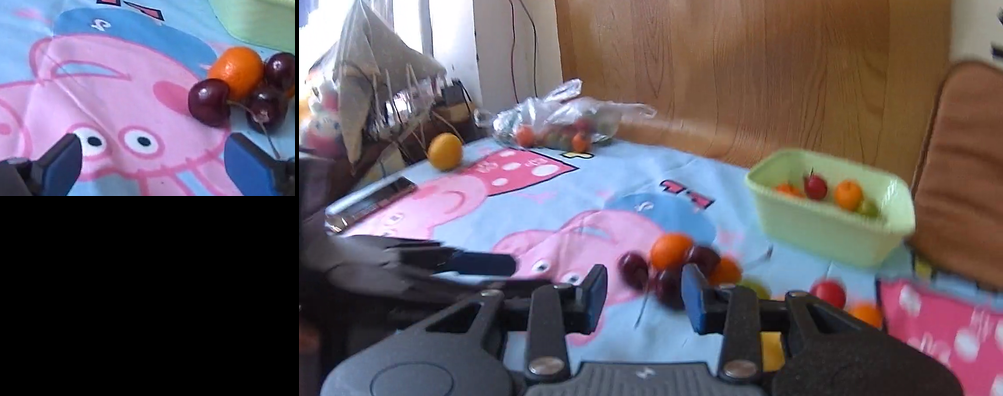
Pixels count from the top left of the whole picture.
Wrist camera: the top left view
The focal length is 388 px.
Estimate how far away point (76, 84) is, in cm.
23.3
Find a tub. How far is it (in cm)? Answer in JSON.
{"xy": [284, 17], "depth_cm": 33.4}
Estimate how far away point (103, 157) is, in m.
0.18
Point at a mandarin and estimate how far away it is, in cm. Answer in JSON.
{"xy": [235, 72], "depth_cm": 23.8}
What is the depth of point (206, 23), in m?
0.38
